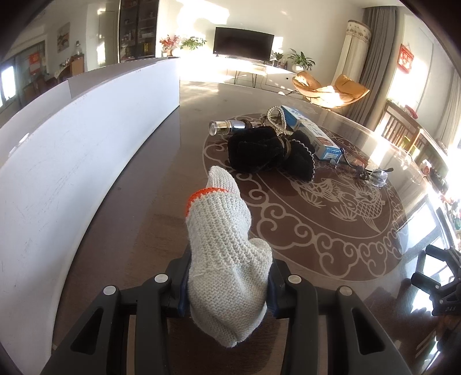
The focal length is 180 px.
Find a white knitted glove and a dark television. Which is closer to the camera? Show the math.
White knitted glove: at (229, 266), depth ~ 8.1 cm
Dark television: at (228, 46), depth ~ 196.1 cm
Comparison: 8.1 < 196.1
Answer: white knitted glove
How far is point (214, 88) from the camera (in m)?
0.41
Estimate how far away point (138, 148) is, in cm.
19.8
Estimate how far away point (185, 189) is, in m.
0.17
